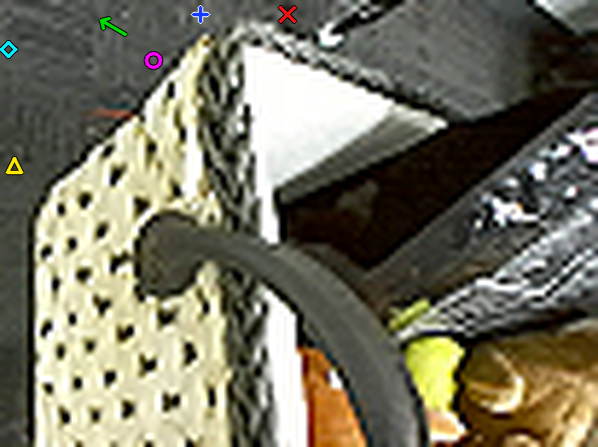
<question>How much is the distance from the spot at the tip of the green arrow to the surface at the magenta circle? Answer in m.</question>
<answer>0.067 m</answer>
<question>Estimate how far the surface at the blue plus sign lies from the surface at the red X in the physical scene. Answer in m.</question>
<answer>0.157 m</answer>
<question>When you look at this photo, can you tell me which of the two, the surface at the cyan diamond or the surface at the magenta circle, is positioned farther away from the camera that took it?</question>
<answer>The surface at the magenta circle</answer>
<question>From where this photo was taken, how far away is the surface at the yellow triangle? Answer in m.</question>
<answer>0.468 m</answer>
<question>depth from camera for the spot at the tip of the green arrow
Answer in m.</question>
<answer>0.550 m</answer>
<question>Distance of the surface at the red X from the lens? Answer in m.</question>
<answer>0.757 m</answer>
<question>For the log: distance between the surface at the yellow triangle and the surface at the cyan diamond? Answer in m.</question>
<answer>0.109 m</answer>
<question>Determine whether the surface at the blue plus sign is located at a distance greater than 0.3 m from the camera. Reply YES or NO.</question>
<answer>YES</answer>
